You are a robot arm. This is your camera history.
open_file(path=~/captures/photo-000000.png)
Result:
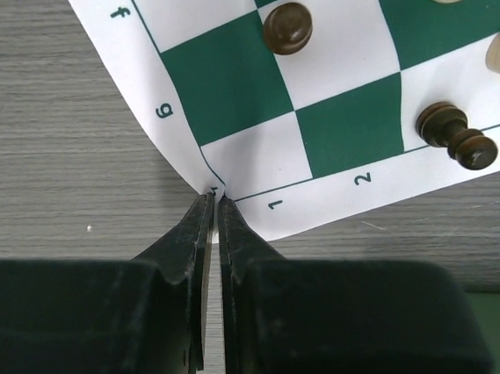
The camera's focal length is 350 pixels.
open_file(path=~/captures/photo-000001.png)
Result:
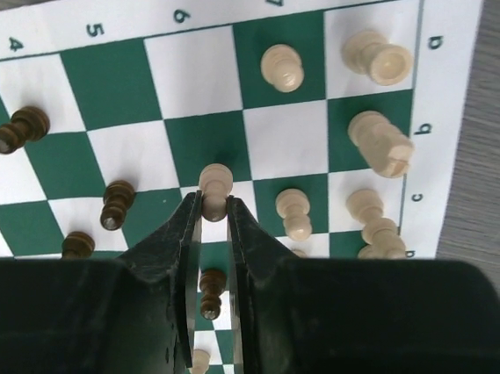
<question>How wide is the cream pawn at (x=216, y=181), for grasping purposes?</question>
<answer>13 mm</answer>
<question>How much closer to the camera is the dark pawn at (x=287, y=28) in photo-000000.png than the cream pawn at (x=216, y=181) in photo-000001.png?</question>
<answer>41 mm</answer>
